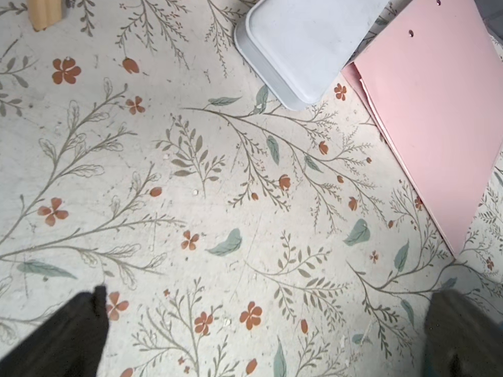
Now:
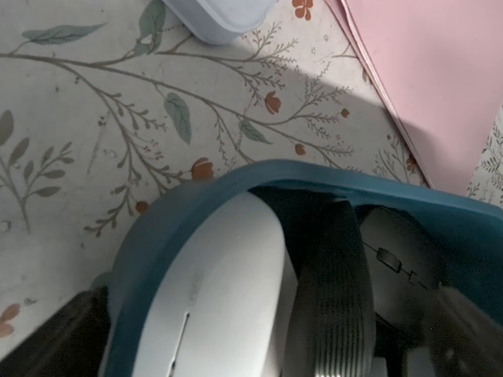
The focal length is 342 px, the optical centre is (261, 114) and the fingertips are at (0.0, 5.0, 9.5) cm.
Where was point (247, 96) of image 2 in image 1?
[308, 142]
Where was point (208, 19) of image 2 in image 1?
[293, 96]
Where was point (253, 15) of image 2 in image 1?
[316, 95]
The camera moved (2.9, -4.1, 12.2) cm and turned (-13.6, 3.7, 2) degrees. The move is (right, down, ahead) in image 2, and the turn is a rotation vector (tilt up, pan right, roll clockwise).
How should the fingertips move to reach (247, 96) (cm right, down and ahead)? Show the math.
Same point in image 1: (308, 142)
Lens distortion: small
Corrected for the turn = (308, 142) rotated by (13.6, -3.7, -2) degrees = (285, 59)
Shift in x = 285 - 247 = 38 px
Pixels from centre = 285 - 261 = 24 px
Depth = (focal length × move right - pixels from centre × move ahead) / shift = (342 × 2.9 - 24 × 12.2) / 38 = (991.8 - 292.8) / 38 = 699 / 38 = 18.4 cm
Right of the camera = (x - centre x) × depth / focal length = (247 - 261) × 18.4 / 342 = -0.8 cm
Down from the camera = (y - centre y) × depth / focal length = (96 - 114) × 18.4 / 342 = -1.0 cm
From the fingertips = (right, down, depth) - fingertips = (-0.8, -1.0, 18.4) - (0.0, 5.0, 9.5) = (-0.8, -6.0, 8.9) cm
Is that point where the fingertips would close? no
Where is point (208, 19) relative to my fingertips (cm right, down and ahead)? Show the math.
Same point in image 1: (293, 96)
Lens distortion: small
Corrected for the turn = (293, 96) rotated by (13.6, -3.7, -2) degrees = (269, 11)
Shift in x = 269 - 208 = 61 px
Pixels from centre = 269 - 261 = 8 px
Depth = (focal length × move right - pixels from centre × move ahead) / shift = (342 × 2.9 - 8 × 12.2) / 61 = (991.8 - 97.6) / 61 = 894.2 / 61 = 14.7 cm
Right of the camera ≈ -2.3 cm
Down from the camera ≈ -3.8 cm
From the fingertips = (right, down, depth) - fingertips = (-2.3, -3.8, 14.7) - (0.0, 5.0, 9.5) = (-2.3, -8.8, 5.2) cm
Is that point where the fingertips would close? no
